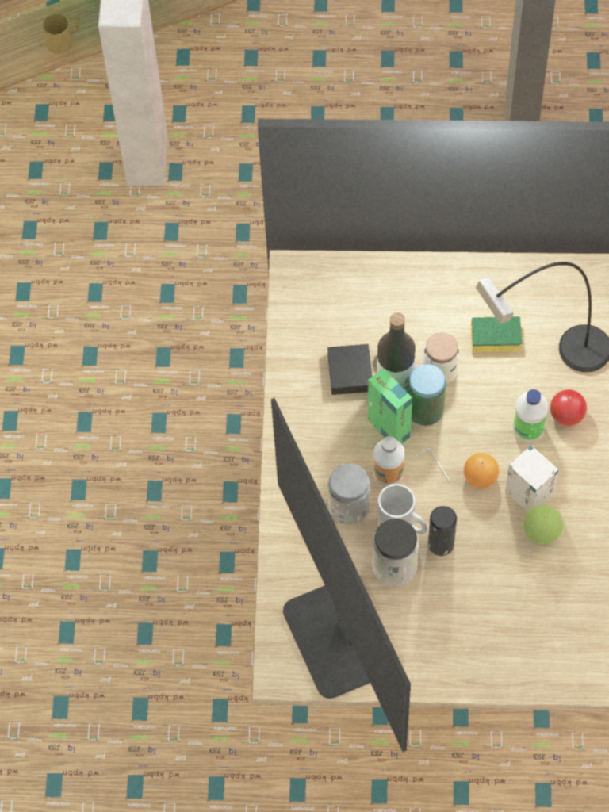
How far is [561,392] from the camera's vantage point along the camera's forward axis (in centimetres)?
426.8

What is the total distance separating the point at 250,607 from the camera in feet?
16.716

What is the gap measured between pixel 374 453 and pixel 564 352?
486 mm

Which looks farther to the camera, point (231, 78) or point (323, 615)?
point (231, 78)

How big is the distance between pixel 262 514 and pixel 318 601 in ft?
0.736

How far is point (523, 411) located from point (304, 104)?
1.839 meters

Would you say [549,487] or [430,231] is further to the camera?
[430,231]

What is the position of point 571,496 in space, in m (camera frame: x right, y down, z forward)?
(0.538, 0.182, 4.227)

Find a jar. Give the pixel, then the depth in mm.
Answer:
(427,394), 4186 mm

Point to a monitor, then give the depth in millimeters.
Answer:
[338,607], 3949 millimeters

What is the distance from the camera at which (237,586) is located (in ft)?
16.799

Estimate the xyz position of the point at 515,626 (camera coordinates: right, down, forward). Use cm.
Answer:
(41.2, 43.1, 410.3)

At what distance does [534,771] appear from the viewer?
4.892m

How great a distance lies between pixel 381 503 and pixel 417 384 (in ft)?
0.823

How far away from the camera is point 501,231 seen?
4484mm

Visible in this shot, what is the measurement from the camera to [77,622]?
5.088m

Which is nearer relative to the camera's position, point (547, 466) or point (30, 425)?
point (547, 466)

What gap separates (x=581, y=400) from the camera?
425.4cm

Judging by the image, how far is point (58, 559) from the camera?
5.164m
